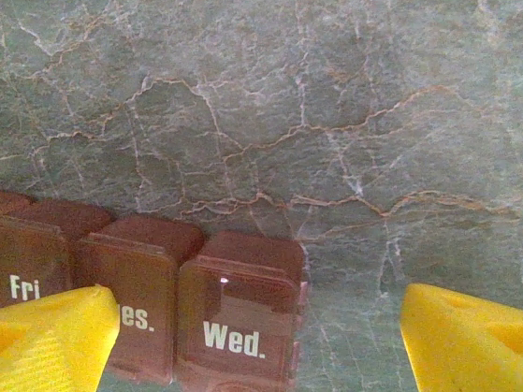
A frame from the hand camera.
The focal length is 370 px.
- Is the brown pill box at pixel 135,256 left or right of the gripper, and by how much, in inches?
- For the brown pill box at pixel 135,256: 1.1 inches left.
